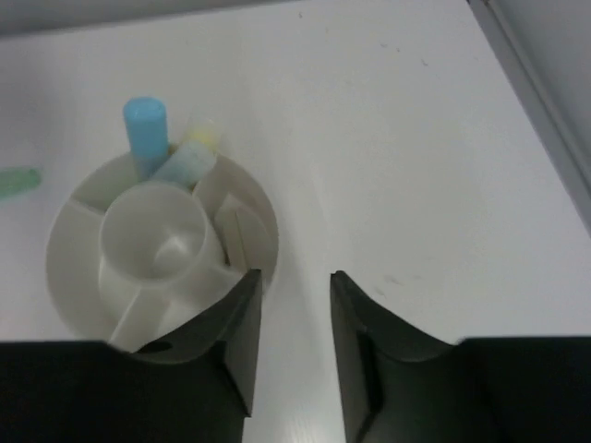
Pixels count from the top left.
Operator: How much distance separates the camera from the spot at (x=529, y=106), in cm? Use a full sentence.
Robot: The spot at (x=529, y=106) has a depth from the camera of 40.0 cm.
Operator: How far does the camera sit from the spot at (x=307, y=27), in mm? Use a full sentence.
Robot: The spot at (x=307, y=27) lies at roughly 414 mm from the camera.
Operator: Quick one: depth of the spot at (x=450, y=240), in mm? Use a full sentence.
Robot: The estimated depth of the spot at (x=450, y=240) from the camera is 341 mm.
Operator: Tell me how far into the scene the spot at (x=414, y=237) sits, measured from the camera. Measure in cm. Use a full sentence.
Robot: From the viewpoint of this photo, the spot at (x=414, y=237) is 34.0 cm away.
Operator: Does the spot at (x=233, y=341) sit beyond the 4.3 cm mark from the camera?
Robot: yes
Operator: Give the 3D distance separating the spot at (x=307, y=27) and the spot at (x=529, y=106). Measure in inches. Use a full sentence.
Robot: Measured in 3D, the distance from the spot at (x=307, y=27) to the spot at (x=529, y=106) is 10.5 in.
